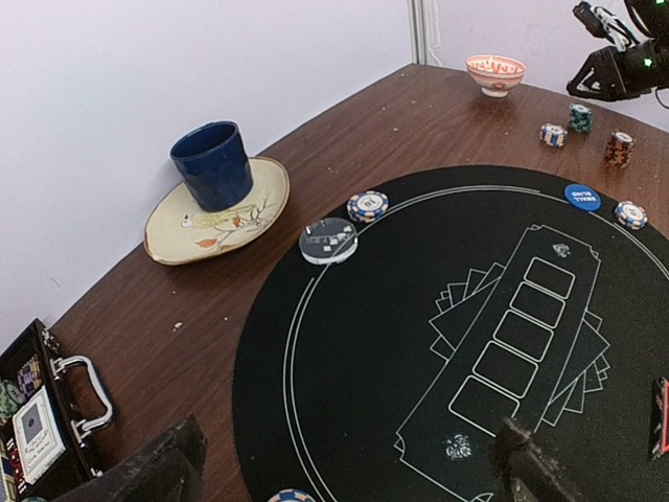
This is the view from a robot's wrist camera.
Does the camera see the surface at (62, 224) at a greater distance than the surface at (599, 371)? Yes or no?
yes

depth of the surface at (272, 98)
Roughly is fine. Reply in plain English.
The depth of the surface at (272, 98) is 20 inches.

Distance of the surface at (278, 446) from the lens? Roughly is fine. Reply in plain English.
Seen from the camera, the surface at (278, 446) lies at a depth of 9 inches.

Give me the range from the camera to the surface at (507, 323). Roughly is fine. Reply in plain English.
Along the camera's viewing axis, the surface at (507, 323) is 11 inches out.

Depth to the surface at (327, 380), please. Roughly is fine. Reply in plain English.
The surface at (327, 380) lies at roughly 10 inches from the camera.

